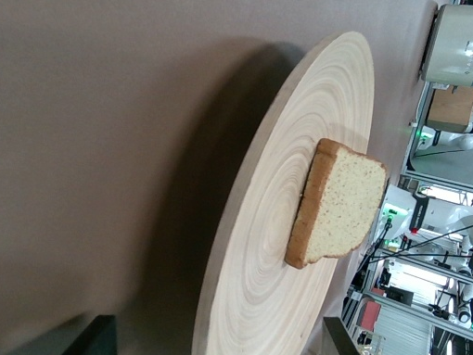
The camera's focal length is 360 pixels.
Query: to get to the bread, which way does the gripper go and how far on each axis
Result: 9.9 cm to the right, 3.9 cm up, 16.0 cm forward
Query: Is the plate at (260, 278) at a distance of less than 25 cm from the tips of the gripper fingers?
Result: yes
